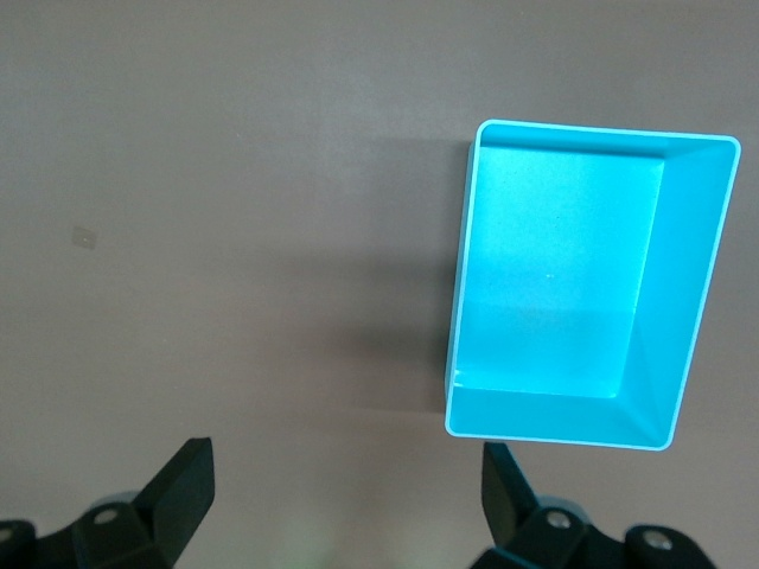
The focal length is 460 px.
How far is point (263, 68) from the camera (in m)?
0.51
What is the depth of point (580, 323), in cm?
56.2
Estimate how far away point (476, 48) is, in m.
0.50
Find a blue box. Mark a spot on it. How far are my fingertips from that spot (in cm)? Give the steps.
Where the fingertips would meet: pixel (352, 453), depth: about 16.4 cm
Blue box: pixel (591, 225), depth: about 53.6 cm
Ahead = object depth - fingertip depth = 53.6 - 16.4 = 37.2 cm
Right of the fingertips: about 25.6 cm
Down from the fingertips: about -13.1 cm
Straight-line distance = sqrt(ahead^2 + right^2 + down^2) = sqrt(37.2^2 + 25.6^2 + (-13.1)^2) = 47.0 cm
